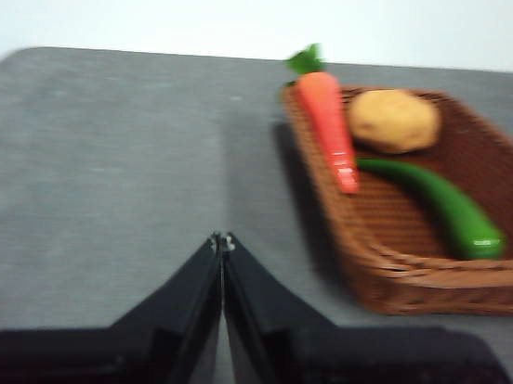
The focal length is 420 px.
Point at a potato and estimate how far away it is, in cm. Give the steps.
Pixel: (394, 121)
Endpoints: (394, 89), (394, 153)
Apparent size = 153 - 89 = 64 px
True size ≈ 6.7 cm
Depth = focal length * true size / apparent size = 420 * 6.7 / 64 = 44.0 cm
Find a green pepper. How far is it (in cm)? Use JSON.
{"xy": [439, 203], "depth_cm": 32.9}
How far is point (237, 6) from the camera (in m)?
0.74
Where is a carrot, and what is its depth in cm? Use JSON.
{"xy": [329, 124], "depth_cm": 40.0}
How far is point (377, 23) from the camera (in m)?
0.77
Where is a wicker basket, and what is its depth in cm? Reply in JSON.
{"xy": [383, 274], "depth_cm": 22.7}
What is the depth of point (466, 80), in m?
0.74
